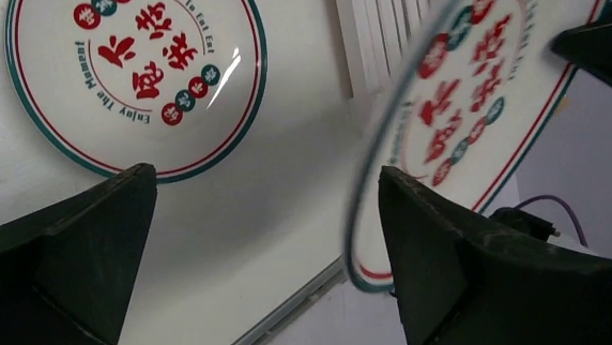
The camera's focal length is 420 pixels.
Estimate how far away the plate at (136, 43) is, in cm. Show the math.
Real size ≈ 19.6 cm
Edge pixels: (6, 30), (265, 60)
Size in the image = √((265 − 6)² + (60 − 30)²) = 261 px
Distance from the camera = focal length × real size / size in the image = 420 × 19.6 / 261 = 31.5 cm
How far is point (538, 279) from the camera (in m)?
0.056
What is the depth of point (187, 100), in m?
0.343
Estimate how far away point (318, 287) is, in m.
0.471
